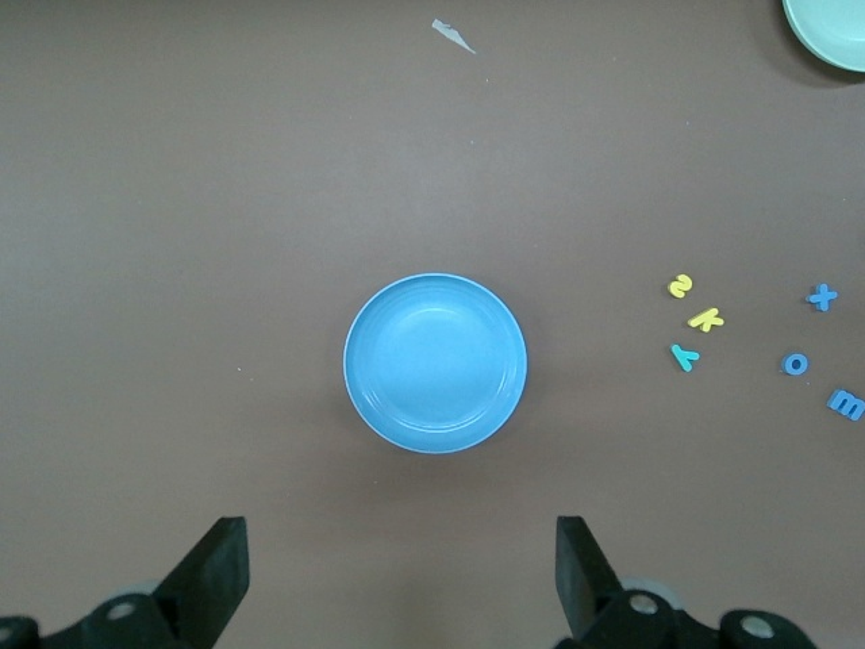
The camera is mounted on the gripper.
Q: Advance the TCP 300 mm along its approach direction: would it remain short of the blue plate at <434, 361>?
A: yes
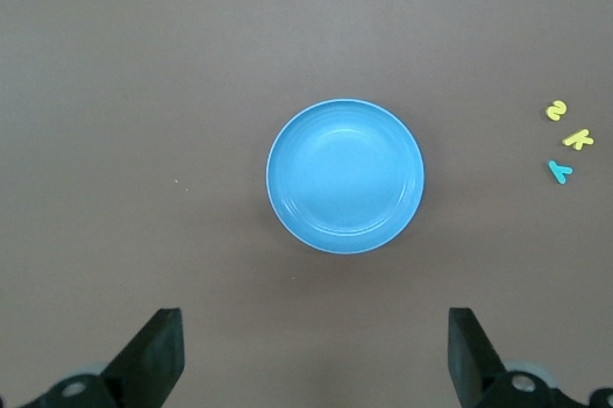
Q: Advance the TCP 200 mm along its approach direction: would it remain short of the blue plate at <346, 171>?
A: yes
